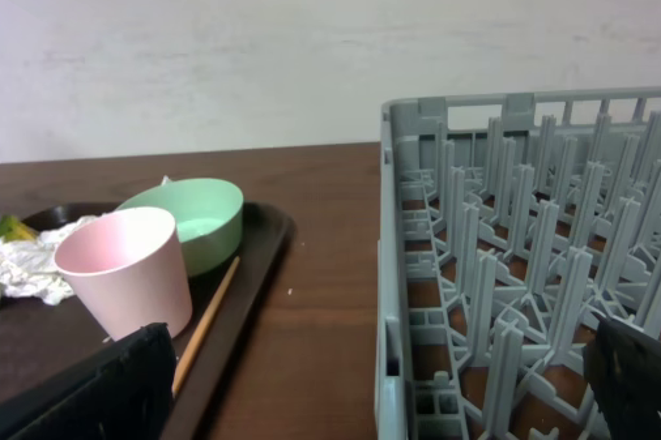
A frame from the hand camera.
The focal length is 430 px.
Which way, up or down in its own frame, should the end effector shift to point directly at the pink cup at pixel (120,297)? down
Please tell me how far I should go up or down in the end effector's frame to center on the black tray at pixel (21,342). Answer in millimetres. 157 mm down
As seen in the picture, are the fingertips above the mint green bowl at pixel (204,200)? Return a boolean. false
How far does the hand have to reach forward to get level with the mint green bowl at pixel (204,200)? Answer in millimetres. roughly 323 mm
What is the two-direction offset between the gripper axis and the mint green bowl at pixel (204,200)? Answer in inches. 6.9 in left, then 4.2 in down
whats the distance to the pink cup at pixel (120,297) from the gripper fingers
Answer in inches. roughly 9.2 in
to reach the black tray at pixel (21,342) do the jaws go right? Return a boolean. false
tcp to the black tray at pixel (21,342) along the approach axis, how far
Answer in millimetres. roughly 171 mm
